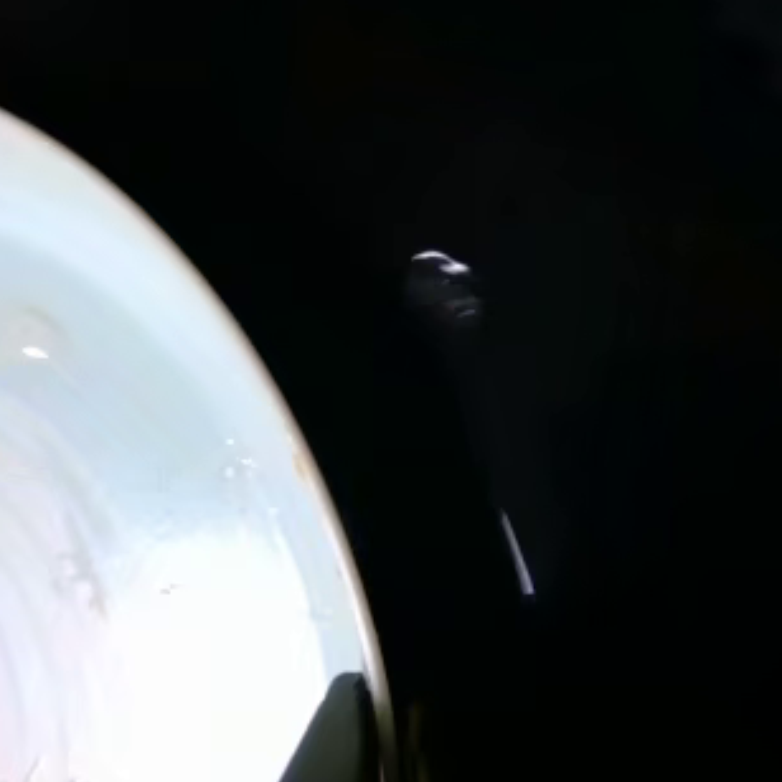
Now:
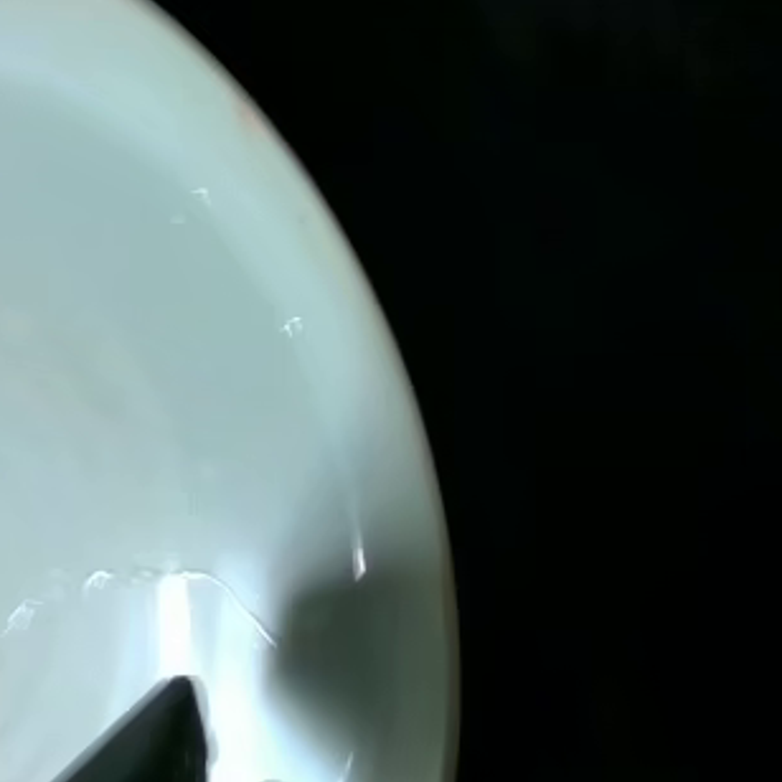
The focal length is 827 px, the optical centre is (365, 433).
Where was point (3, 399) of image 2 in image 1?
[168, 431]
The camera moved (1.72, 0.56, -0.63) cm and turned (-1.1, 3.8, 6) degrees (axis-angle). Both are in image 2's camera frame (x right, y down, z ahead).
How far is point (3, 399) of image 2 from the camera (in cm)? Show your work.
Match in image 1: (168, 431)
Lens distortion: small
Corrected for the turn = (168, 431) rotated by (1.1, -3.8, -6) degrees = (109, 439)
Parallax in x = 109 − 3 = 106 px
Pixels from centre = 109 − 365 = -256 px
Depth = (focal length × move right − pixels from centre × move ahead) / parallax = (827 × 1.72 − (-256) × (-0.63)) / 106 = (1422.44 − 161.28) / 106 = 1261.16 / 106 = 11.9 cm
